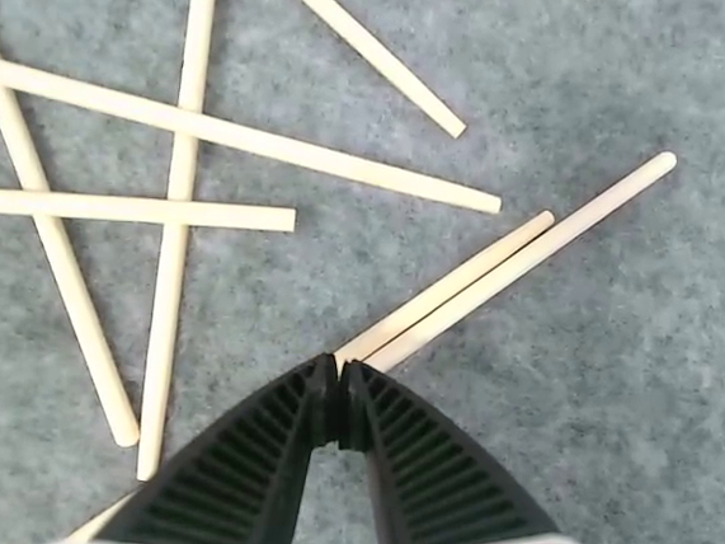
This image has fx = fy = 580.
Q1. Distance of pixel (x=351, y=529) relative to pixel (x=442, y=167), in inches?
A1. about 3.8 inches

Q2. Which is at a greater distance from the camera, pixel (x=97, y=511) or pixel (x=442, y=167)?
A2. pixel (x=442, y=167)

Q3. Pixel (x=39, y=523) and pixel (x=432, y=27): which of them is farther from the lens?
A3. pixel (x=432, y=27)

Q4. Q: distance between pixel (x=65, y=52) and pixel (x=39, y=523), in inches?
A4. about 4.6 inches

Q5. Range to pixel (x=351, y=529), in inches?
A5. about 5.7 inches

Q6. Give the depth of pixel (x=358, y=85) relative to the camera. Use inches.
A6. about 6.2 inches

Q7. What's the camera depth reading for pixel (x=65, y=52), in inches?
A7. about 5.9 inches

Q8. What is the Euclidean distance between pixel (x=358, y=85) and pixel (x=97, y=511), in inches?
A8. about 5.0 inches

